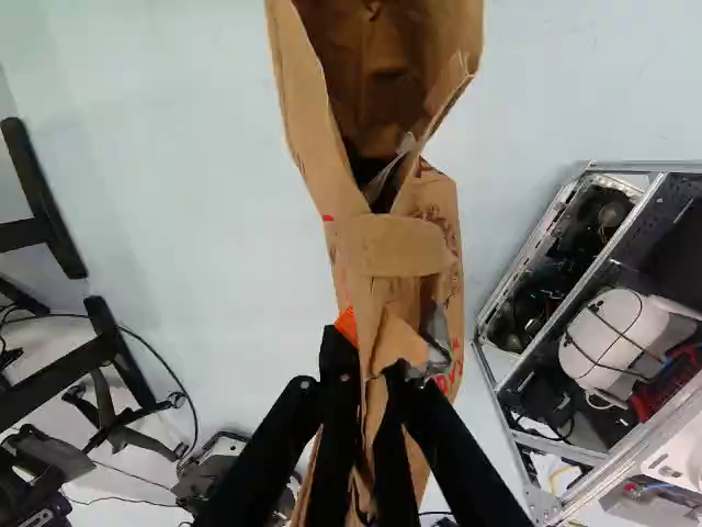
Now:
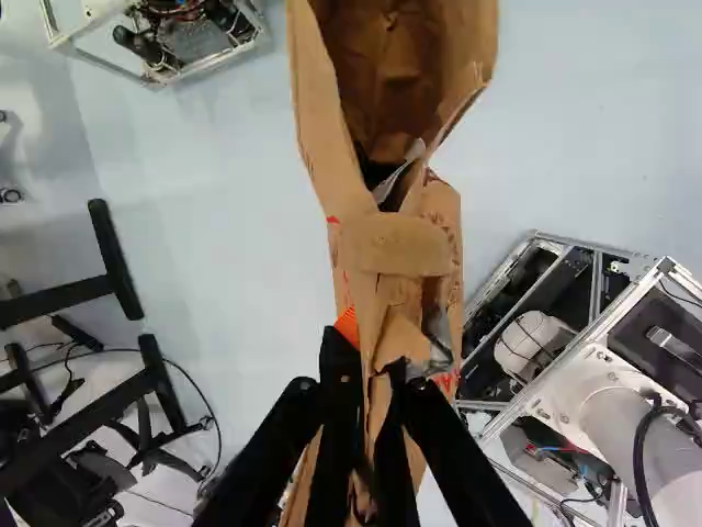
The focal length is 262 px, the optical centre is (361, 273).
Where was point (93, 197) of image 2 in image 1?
[7, 115]
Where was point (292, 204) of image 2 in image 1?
[264, 116]
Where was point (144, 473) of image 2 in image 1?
[114, 451]
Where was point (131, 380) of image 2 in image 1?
[77, 351]
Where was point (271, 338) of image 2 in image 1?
[246, 304]
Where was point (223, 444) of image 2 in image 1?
[199, 421]
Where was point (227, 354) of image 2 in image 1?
[193, 322]
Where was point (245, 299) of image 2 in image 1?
[209, 253]
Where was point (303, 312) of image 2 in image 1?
[285, 272]
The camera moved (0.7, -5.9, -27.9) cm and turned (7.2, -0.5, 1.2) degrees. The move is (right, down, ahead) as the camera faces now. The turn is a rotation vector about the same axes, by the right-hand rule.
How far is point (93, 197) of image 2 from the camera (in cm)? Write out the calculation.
Same point in image 1: (7, 115)
Lens distortion: too large to triangulate
Estimated depth ≈ 118.4 cm
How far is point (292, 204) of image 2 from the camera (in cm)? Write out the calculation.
Same point in image 1: (264, 116)
Lens distortion: small
With the camera's turn undone = (264, 116) rotated by (-7.2, 0.5, -1.2) degrees = (270, 160)
Shift in y = 160 - 204 = -44 px
Pixels from centre = 160 - 273 = -113 px
Depth = (focal length × move down - pixels from centre × move ahead) / shift = (262 × (-5.9) - (-113) × (-27.9)) / (-44) = (-1545.8 - 3152.7) / (-44) = -4698.5 / (-44) = 106.8 cm
